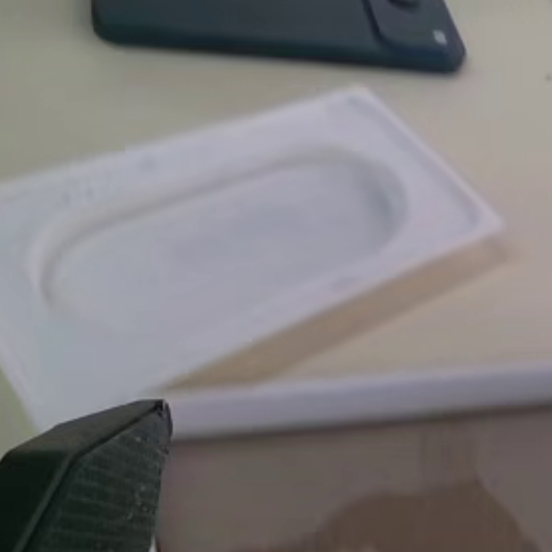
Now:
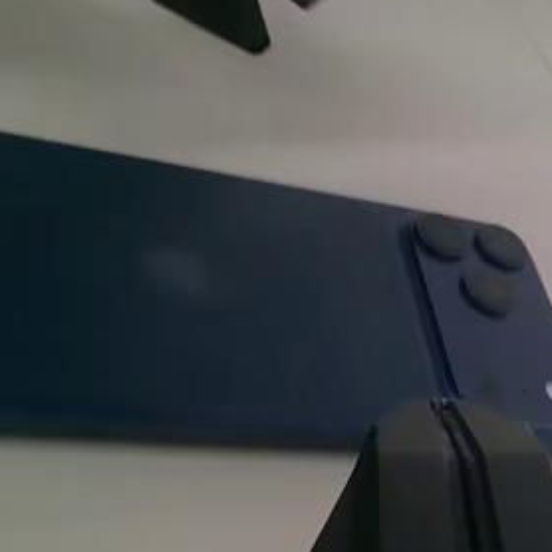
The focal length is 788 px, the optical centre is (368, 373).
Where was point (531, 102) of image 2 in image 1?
out of view
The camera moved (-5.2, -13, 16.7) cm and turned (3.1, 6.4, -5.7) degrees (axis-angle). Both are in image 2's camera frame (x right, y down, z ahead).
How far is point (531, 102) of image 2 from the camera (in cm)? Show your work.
Match in image 1: out of view, so can't triangulate
Estimated depth ≈ 31.3 cm
